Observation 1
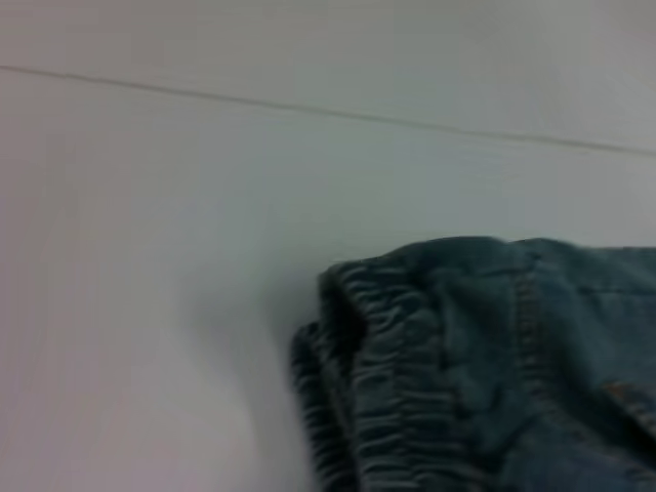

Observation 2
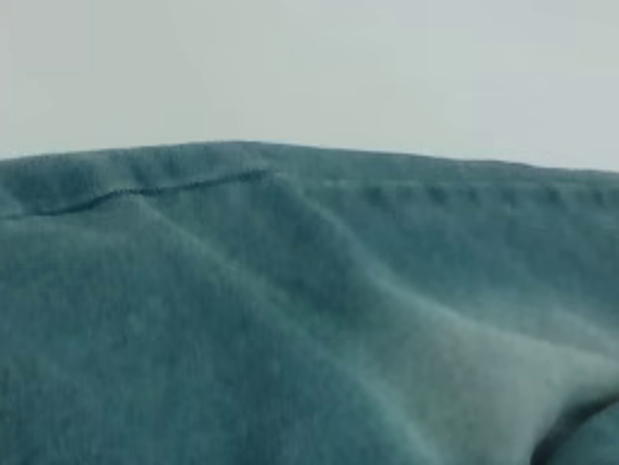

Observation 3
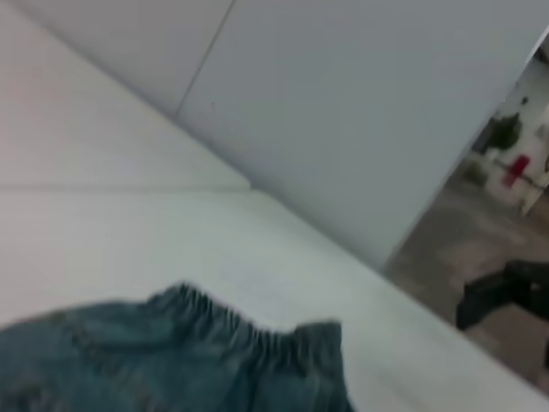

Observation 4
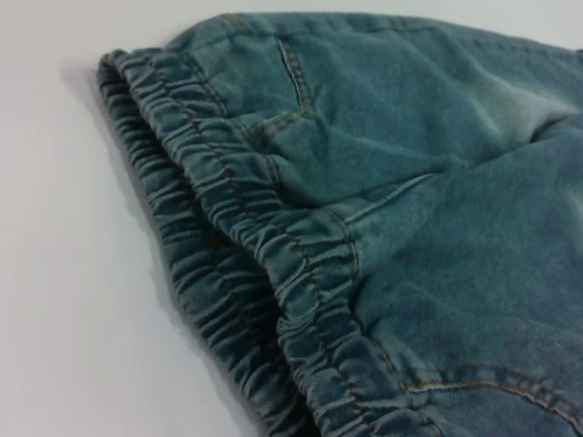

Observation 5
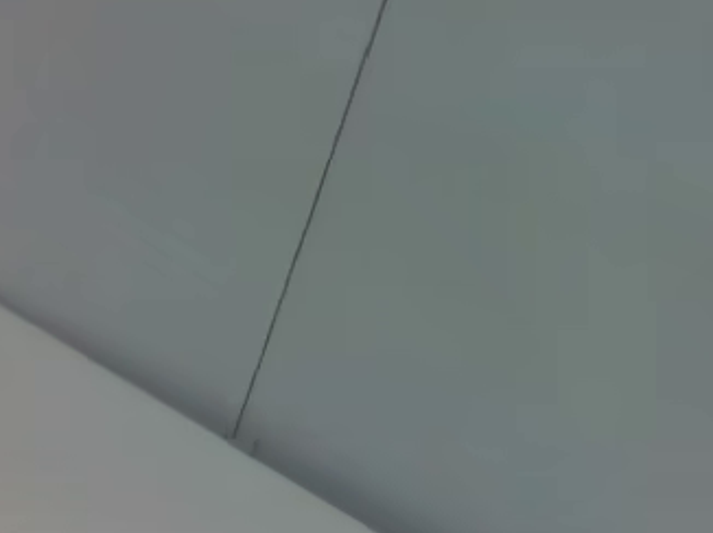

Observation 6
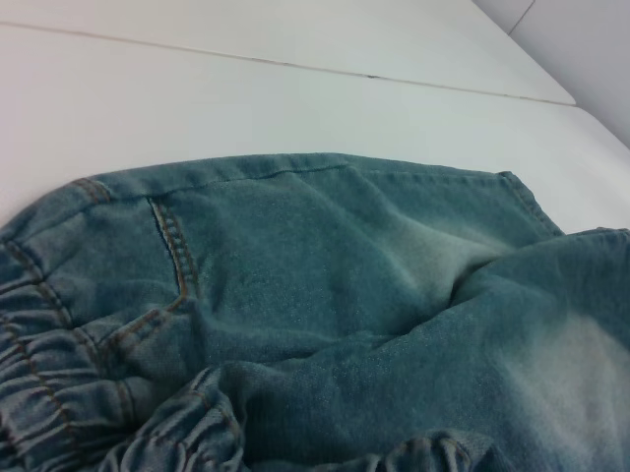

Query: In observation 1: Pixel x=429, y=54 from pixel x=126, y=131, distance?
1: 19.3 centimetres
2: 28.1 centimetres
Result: 2
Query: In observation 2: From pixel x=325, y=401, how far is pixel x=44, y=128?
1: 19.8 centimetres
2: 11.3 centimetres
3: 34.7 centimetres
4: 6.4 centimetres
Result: 2
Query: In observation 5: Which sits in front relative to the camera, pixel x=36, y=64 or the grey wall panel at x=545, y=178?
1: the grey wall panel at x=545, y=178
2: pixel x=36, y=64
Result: 1
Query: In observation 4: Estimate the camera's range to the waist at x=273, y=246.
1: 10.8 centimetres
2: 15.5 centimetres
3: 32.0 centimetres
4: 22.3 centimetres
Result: 4
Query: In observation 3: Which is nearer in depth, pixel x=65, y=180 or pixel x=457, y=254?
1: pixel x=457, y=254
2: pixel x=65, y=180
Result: 2
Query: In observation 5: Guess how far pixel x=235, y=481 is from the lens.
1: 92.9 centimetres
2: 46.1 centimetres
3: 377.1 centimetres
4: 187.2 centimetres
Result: 1
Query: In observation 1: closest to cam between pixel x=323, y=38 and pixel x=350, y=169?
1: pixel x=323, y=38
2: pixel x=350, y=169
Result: 2
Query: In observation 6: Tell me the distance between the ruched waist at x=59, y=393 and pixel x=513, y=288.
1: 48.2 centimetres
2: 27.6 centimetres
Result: 2
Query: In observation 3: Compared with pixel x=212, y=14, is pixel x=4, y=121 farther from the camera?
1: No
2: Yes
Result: 1
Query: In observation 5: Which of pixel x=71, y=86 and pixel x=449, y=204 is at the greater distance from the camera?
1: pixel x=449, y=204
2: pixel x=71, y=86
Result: 2
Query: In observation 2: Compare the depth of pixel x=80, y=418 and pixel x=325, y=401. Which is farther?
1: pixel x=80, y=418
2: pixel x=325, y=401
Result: 2
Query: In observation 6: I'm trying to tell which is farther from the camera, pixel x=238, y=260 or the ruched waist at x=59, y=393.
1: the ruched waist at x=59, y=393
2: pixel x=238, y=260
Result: 2
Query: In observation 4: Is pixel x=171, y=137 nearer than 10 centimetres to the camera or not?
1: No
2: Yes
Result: 1
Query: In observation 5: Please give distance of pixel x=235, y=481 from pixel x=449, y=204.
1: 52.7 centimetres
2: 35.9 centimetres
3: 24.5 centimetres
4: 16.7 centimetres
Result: 3
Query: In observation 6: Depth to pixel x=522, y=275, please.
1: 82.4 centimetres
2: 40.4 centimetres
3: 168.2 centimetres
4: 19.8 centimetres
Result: 2
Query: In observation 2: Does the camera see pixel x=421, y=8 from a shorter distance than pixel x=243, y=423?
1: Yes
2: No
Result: 2
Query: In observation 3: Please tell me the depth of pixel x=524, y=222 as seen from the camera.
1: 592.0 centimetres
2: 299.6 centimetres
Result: 1
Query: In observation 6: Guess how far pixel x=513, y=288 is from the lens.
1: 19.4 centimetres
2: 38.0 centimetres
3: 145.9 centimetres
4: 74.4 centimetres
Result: 2
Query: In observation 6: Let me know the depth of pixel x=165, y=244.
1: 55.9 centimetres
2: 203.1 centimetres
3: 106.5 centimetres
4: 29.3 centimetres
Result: 4
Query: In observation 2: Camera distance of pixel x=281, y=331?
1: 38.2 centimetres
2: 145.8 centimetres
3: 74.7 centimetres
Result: 1
